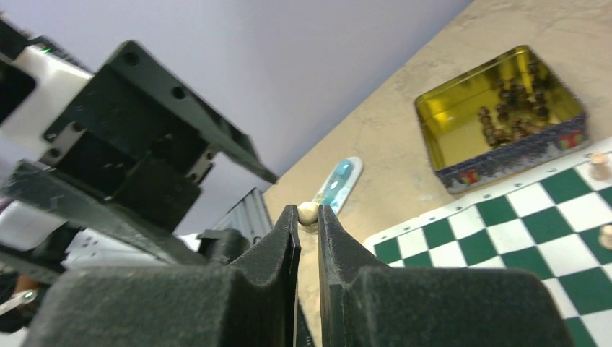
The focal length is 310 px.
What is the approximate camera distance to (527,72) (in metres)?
0.431

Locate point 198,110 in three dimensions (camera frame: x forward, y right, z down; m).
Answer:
(0.190, -0.069, -0.041)

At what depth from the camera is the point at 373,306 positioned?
0.032 metres

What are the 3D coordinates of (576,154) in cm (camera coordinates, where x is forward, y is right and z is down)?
(35.5, 30.4, -2.8)

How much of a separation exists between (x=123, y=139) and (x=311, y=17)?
0.530 meters

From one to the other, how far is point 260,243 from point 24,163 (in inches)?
6.42

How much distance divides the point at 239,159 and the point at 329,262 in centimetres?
11.6

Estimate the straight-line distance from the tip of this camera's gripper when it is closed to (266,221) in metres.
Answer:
0.526

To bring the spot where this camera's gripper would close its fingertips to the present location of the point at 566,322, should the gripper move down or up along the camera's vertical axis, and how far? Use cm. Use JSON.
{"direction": "down", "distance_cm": 11.3}

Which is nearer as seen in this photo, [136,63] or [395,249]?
[136,63]

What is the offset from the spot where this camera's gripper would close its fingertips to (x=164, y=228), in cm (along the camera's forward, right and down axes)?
(7.3, -10.4, 2.0)

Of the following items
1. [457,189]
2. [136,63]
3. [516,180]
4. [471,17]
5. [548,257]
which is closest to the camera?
[136,63]

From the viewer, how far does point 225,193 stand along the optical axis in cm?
75.5

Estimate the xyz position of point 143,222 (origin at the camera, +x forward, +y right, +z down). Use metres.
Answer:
(0.192, -0.104, 0.027)

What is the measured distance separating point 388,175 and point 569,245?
0.860 ft

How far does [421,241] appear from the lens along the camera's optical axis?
415mm

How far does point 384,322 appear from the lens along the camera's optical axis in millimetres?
31

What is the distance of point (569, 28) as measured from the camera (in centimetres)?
47.1

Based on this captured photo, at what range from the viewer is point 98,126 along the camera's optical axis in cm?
19.2

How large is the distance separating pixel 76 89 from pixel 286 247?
191 millimetres

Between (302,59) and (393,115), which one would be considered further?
(302,59)

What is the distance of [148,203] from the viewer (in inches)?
8.48

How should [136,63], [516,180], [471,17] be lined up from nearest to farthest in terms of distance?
1. [136,63]
2. [516,180]
3. [471,17]

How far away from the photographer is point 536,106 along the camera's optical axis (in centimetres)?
39.7

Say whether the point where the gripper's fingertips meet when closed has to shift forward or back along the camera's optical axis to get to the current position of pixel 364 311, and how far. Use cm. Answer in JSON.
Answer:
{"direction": "back", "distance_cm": 11.6}

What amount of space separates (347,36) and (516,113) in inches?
14.72
